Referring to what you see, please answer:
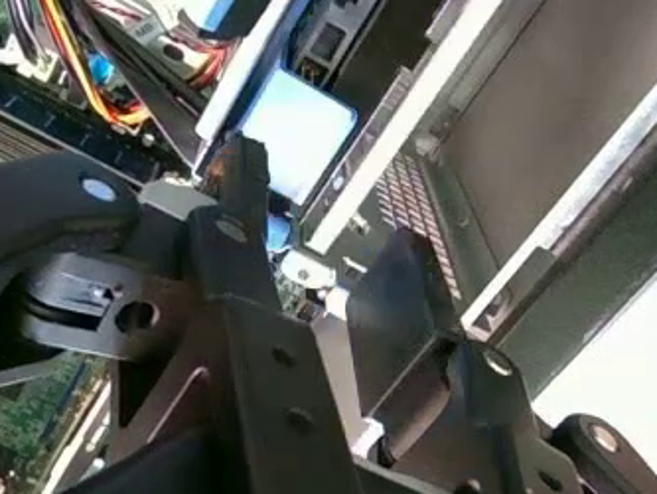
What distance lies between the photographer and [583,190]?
18.1 cm

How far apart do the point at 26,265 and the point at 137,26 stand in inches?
7.90

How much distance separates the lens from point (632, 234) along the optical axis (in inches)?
7.04

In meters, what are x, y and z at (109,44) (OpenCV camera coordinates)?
(-0.074, -0.068, 0.259)

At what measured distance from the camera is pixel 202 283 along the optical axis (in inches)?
3.90

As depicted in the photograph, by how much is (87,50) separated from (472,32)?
5.84 inches

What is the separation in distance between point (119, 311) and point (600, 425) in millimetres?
74

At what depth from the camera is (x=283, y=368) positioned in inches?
3.41

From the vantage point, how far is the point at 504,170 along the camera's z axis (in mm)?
273

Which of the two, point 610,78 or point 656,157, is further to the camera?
point 610,78

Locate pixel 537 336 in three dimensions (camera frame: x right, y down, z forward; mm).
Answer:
(50, 22, 191)

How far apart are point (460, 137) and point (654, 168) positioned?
158 millimetres

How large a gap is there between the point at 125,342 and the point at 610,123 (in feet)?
0.53

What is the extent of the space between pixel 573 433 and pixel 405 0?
0.336ft

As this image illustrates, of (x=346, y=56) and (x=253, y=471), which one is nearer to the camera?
(x=253, y=471)

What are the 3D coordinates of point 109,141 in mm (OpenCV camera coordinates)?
(-90, -43, 315)

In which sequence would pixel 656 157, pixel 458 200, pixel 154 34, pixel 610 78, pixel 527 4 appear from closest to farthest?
pixel 656 157, pixel 610 78, pixel 154 34, pixel 458 200, pixel 527 4

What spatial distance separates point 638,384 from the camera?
41.9cm

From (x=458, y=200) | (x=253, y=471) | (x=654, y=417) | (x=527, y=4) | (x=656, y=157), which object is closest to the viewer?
(x=253, y=471)

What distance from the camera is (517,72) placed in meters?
0.31

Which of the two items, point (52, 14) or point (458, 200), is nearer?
point (52, 14)

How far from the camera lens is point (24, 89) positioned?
30.4cm

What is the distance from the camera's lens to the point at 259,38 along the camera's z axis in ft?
0.60
